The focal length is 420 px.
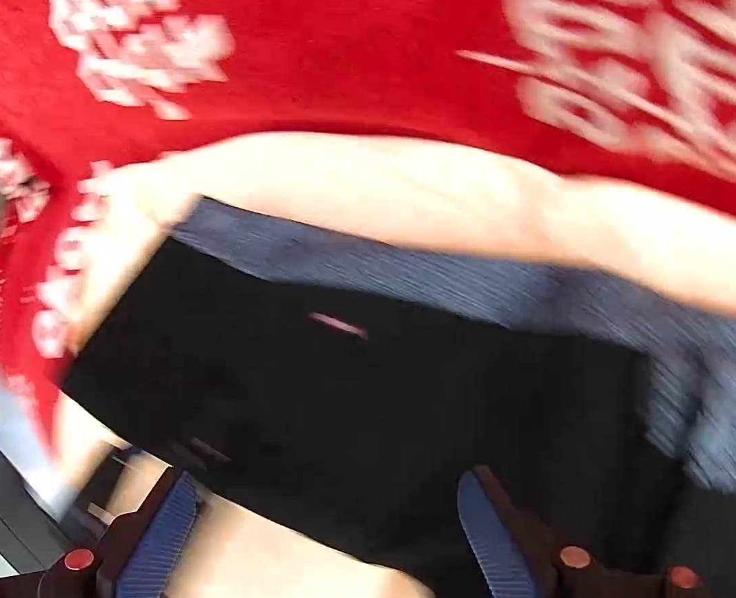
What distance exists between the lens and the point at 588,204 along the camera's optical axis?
22.0cm

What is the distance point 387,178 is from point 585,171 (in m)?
0.134

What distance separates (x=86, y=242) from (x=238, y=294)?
1.180 feet

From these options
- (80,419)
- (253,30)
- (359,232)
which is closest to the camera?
(253,30)

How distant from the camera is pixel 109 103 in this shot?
12.46 inches

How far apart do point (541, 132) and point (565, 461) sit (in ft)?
0.595

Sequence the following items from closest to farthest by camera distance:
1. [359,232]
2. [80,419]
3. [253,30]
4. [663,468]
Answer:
[663,468], [253,30], [359,232], [80,419]

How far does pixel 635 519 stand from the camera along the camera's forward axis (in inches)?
6.10

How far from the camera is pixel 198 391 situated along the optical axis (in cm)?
26.7

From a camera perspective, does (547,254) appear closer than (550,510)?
No

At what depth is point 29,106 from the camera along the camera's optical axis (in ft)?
1.209

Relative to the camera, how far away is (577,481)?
6.95 inches

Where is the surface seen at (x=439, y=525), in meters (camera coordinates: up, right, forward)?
(-0.122, 0.042, 0.205)

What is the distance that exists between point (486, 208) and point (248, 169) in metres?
0.203

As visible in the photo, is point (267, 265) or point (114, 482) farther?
point (267, 265)

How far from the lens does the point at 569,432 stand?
0.623 feet

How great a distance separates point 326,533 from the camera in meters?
0.236

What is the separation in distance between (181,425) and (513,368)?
0.214 metres

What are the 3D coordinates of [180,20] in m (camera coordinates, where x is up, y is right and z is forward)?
(0.186, -0.111, 0.209)

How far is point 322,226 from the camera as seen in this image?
30.4cm

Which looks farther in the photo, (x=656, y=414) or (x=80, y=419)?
(x=80, y=419)

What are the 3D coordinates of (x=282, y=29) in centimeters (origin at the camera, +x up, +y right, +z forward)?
(16.1, -4.4, 20.7)

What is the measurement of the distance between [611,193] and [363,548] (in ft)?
0.846
